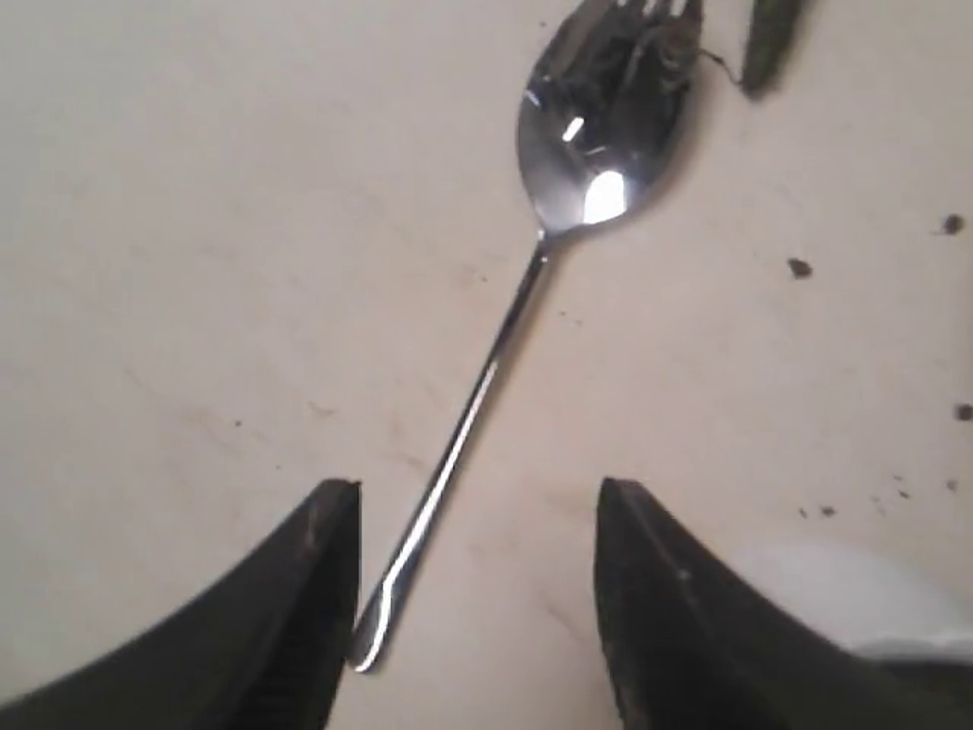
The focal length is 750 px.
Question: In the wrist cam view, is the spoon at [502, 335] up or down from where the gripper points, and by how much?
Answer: 0.1 centimeters up.

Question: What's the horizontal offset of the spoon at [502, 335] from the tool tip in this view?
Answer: 0.6 centimeters to the right.

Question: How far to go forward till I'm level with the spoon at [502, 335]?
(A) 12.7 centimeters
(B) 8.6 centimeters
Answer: (B)

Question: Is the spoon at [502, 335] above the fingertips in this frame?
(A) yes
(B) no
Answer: (A)

